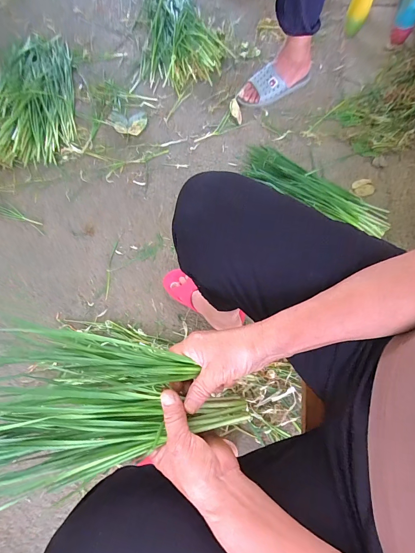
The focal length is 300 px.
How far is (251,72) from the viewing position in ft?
3.26

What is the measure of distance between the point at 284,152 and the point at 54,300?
0.78 meters

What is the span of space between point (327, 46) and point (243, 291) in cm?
93.1

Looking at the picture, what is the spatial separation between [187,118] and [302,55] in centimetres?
36.9

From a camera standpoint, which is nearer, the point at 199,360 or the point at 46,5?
the point at 199,360

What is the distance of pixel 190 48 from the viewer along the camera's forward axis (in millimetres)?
998

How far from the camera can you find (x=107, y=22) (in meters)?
1.11

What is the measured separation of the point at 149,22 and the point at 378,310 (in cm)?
118.6

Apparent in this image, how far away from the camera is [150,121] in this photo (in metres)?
0.99

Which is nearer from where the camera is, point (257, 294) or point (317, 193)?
point (257, 294)

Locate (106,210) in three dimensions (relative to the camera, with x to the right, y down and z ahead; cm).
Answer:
(-30.1, -19.0, 91.8)

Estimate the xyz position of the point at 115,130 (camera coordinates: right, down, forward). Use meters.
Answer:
(-0.287, -0.446, 0.983)

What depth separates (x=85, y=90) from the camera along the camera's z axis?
3.431ft

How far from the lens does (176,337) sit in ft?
2.53

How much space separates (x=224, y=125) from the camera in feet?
3.21

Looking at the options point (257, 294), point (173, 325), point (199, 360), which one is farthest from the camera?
point (173, 325)

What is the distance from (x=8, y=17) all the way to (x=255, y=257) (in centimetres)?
142.8

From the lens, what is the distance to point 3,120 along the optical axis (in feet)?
3.17

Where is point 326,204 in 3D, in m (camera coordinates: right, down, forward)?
(0.316, -0.183, 0.818)

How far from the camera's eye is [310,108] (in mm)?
945

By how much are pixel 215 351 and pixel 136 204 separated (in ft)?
2.34

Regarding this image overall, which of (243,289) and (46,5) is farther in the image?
(46,5)

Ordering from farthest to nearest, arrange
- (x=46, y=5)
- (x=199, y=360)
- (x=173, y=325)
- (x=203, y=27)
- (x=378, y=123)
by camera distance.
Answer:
1. (x=46, y=5)
2. (x=203, y=27)
3. (x=378, y=123)
4. (x=173, y=325)
5. (x=199, y=360)
